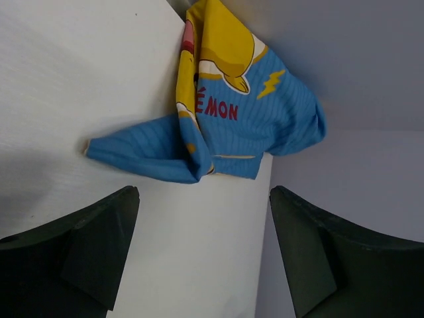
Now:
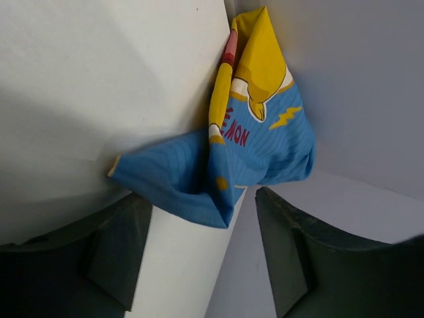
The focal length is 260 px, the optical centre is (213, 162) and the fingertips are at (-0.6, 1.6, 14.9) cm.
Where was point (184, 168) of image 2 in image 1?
[158, 144]
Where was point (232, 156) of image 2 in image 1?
[218, 129]
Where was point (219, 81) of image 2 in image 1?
[181, 67]
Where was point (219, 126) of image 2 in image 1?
[185, 103]
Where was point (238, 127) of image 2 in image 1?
[221, 103]
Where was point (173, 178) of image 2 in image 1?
[146, 152]
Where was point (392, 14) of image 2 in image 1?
out of view
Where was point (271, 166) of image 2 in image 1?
[279, 135]
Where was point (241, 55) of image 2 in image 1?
[201, 40]
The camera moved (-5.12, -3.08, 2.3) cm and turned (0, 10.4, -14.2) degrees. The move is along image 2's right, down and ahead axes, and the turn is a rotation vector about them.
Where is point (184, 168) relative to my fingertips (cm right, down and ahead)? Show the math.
Same point in image 1: (158, 144)
Lens distortion: small
With the camera's turn undone = (158, 144) rotated by (0, -10.4, 14.2) degrees = (113, 123)
Disparity in x = 113 - 184 = -71 px
Pixels from centre = 113 - 213 = -100 px
Depth = (focal length · move right - pixels from centre · move ahead) / disparity = (260 · (-5.12) - (-100) · 2.3) / (-71) = (-1331.2 - (-230)) / (-71) = -1101.2 / (-71) = 15.5 cm
Right of the camera = (x - centre x) · depth / focal length = (184 - 213) · 15.5 / 260 = -1.7 cm
Down from the camera = (y - centre y) · depth / focal length = (168 - 162) · 15.5 / 260 = 0.4 cm
Offset = (right, down, depth) - fingertips = (-1.7, 0.4, 15.5) - (-0.6, 1.6, 14.9) = (-1.1, -1.2, 0.6) cm
Is that point where the fingertips would close? maybe
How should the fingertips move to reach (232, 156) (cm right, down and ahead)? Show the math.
Same point in image 1: (218, 129)
Lens distortion: small
With the camera's turn undone = (218, 129) rotated by (0, -10.4, 14.2) degrees = (179, 125)
Disparity in x = 179 - 232 = -53 px
Pixels from centre = 179 - 213 = -34 px
Depth = (focal length · move right - pixels from centre · move ahead) / disparity = (260 · (-5.12) - (-34) · 2.3) / (-53) = (-1331.2 - (-78.2)) / (-53) = -1253 / (-53) = 23.6 cm
Right of the camera = (x - centre x) · depth / focal length = (232 - 213) · 23.6 / 260 = 1.7 cm
Down from the camera = (y - centre y) · depth / focal length = (156 - 162) · 23.6 / 260 = -0.5 cm
Offset = (right, down, depth) - fingertips = (1.7, -0.5, 23.6) - (-0.6, 1.6, 14.9) = (2.3, -2.1, 8.7) cm
Is that point where the fingertips would close? no
